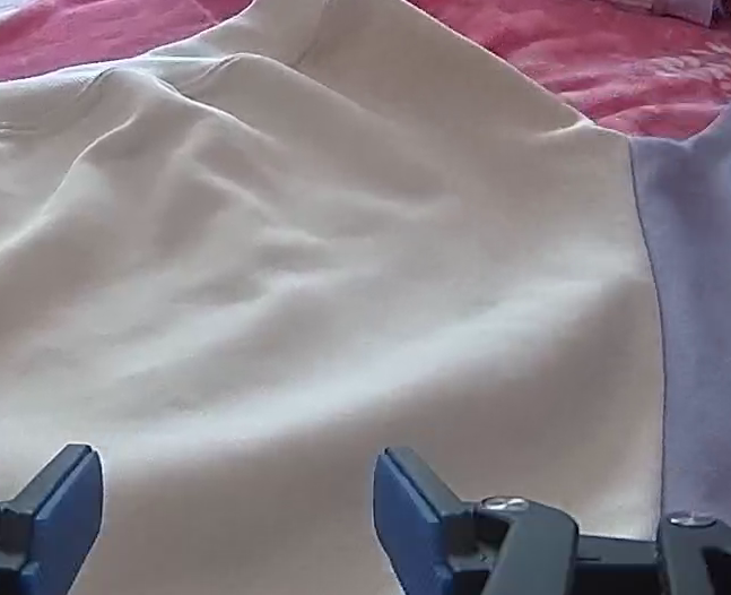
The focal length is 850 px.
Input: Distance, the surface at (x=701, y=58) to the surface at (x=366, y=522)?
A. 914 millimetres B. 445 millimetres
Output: B.
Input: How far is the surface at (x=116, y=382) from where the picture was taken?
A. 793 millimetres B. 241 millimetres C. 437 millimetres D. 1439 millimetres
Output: B.
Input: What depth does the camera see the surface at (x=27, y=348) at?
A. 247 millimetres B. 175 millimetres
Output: A.
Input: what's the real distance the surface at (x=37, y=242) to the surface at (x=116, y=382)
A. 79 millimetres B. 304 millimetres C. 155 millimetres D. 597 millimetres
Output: A.
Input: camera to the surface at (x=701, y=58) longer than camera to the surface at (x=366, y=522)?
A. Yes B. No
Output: A.
